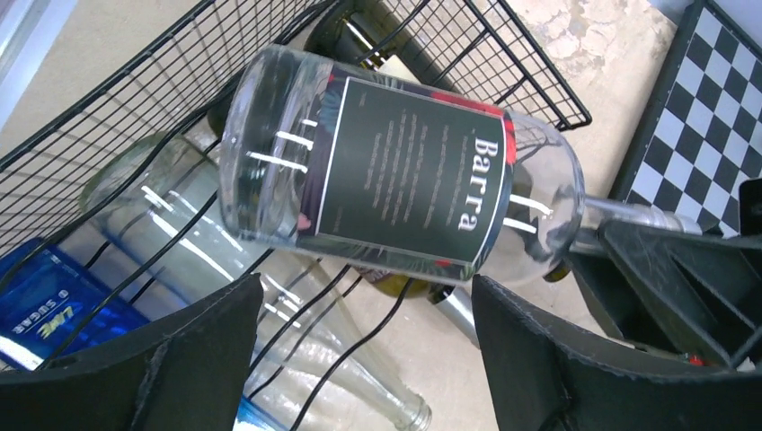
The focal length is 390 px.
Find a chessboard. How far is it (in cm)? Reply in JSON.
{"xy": [694, 153], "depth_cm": 45.3}
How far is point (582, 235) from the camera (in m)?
0.206
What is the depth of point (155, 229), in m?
0.245
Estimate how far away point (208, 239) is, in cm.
25.6
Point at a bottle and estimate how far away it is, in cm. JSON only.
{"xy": [403, 171], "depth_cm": 14.9}
